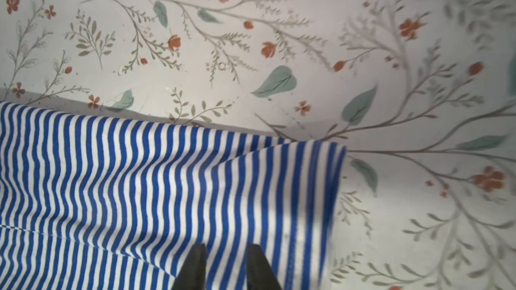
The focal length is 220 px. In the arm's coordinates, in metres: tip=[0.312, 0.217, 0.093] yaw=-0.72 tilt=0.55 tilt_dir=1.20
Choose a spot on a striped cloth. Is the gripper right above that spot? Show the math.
Striped cloth: at (90, 198)
Where the gripper would land: (243, 210)
Offset right in the image ~ -0.129 m
Offset up in the image ~ 0.001 m
Image right, in the arm's axes = (cos(yaw), sin(yaw)) = (cos(-0.72), sin(-0.72)) = (0.752, -0.659)
Image up, in the arm's axes = (-sin(yaw), cos(yaw)) = (0.659, 0.752)
Move = offset right * image right + offset up * image up = -0.129 * (0.752, -0.659) + 0.001 * (0.659, 0.752) = (-0.096, 0.086) m
Target = tip + move = (0.312, 0.217) + (-0.096, 0.086) = (0.216, 0.303) m
Length of the move = sqrt((-0.096)**2 + 0.086**2) = 0.129 m
Lined up (within 0.02 m)? 0.129 >= 0.02, so no
